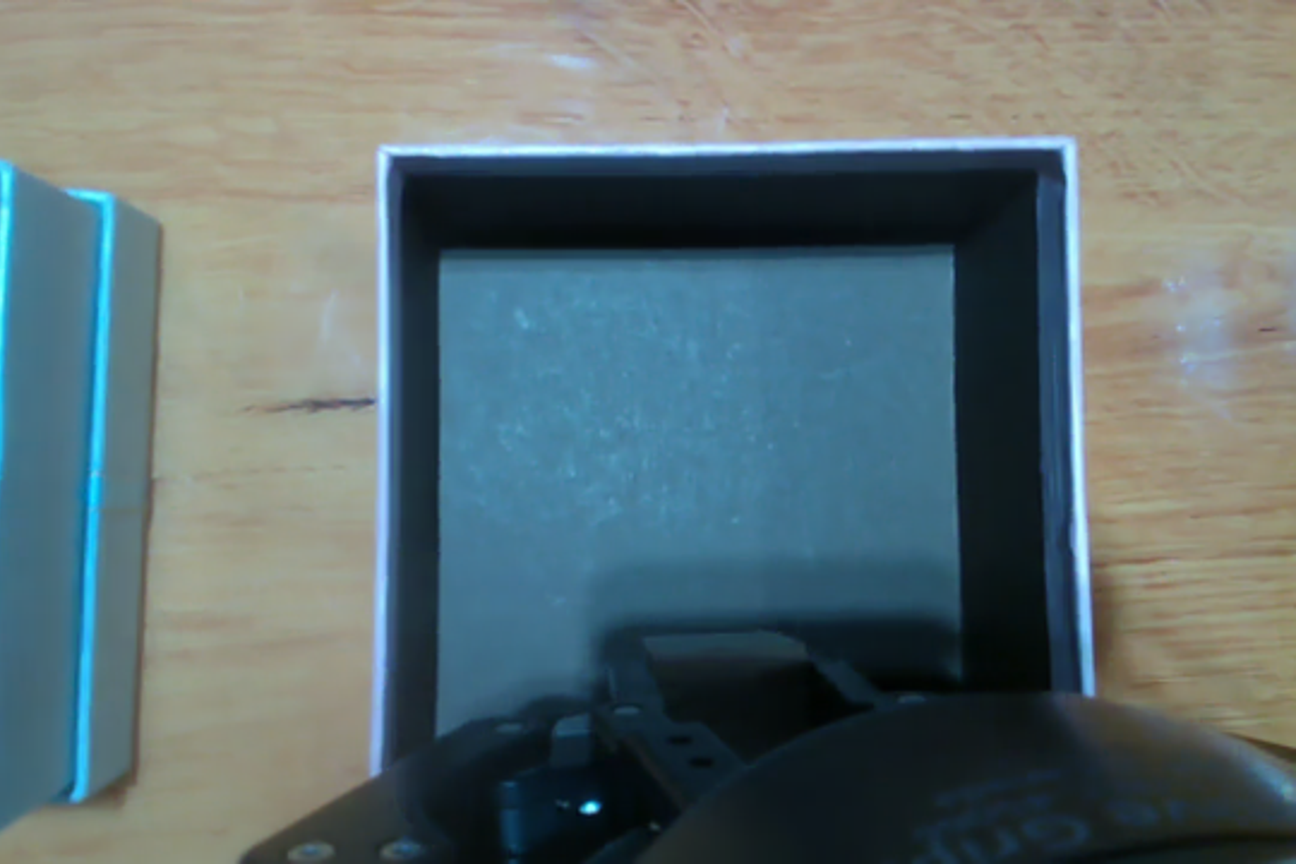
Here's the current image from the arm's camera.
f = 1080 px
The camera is 30.4 cm above the work surface.
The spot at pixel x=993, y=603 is 3.2 cm above the work surface.
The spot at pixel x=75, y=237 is 4.9 cm above the work surface.
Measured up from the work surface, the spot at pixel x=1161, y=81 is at 0.0 cm.
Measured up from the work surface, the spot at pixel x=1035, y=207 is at 6.8 cm.
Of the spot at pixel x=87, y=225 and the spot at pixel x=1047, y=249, the spot at pixel x=1047, y=249 is higher.
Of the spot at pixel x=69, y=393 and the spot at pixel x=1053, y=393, the spot at pixel x=69, y=393 is lower.
